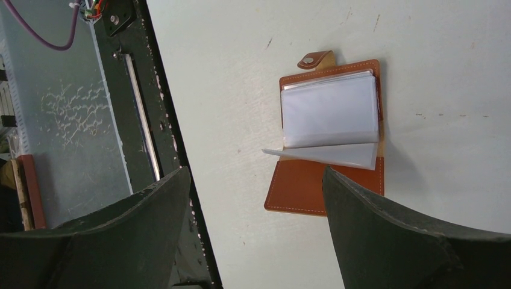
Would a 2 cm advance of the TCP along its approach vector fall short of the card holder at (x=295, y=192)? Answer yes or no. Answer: Yes
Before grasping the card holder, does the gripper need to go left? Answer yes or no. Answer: No
